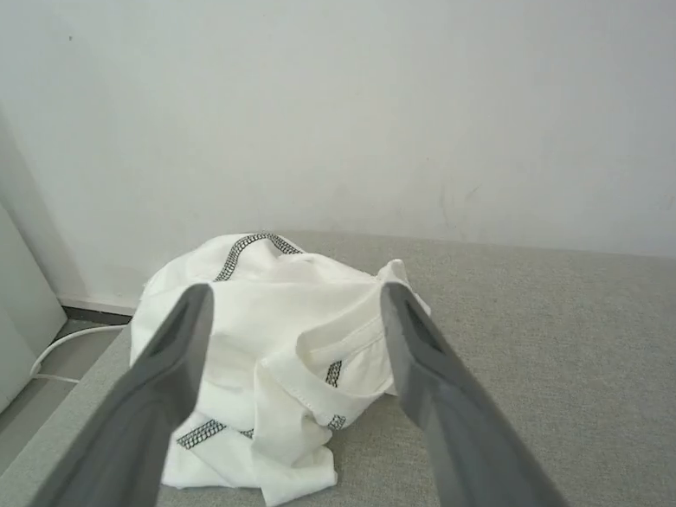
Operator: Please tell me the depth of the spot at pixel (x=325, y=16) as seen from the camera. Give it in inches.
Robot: I'd say 19.7 inches.
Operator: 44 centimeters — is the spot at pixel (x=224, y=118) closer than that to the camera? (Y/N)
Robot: N
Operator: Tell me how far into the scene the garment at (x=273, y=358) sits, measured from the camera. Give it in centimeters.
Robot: I'd say 21.6 centimeters.
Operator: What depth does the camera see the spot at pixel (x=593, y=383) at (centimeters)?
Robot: Somewhere near 28.3 centimeters.
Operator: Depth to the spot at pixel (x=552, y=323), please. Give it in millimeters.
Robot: About 336 millimeters.
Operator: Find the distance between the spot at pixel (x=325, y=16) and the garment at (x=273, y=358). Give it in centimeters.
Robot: 44.0 centimeters
